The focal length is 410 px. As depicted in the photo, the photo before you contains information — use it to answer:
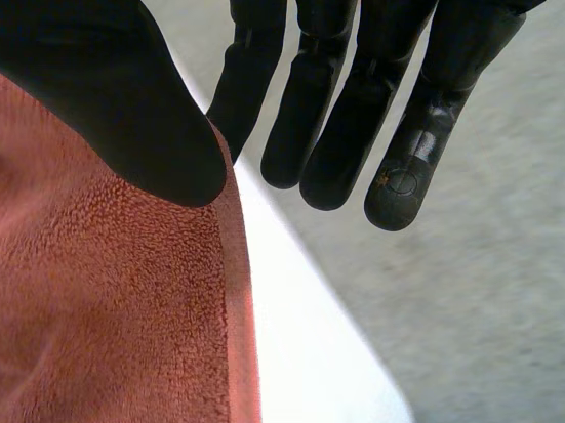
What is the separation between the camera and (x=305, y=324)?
0.603 m

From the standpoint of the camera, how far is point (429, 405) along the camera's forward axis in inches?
26.95

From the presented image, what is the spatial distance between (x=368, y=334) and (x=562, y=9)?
0.547 metres

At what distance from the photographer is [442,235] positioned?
0.635 m

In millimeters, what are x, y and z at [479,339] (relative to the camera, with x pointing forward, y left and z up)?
(637, -308, -201)

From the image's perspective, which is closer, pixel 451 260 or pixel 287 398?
pixel 287 398

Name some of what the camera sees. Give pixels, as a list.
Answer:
- hem (240, 314)

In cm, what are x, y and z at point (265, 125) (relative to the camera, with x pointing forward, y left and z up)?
(72.0, 3.1, 15.3)

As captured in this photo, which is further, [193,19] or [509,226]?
[193,19]

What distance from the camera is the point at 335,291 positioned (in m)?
0.718

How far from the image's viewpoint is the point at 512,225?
1.955 feet

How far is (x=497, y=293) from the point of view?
617mm

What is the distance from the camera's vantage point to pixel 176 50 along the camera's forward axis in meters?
0.767

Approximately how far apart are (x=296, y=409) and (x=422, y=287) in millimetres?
298

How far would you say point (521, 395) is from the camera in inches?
24.64

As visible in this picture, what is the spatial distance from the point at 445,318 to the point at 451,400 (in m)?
0.144

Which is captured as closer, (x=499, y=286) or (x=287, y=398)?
(x=287, y=398)

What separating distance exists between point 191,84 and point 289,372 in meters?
0.546
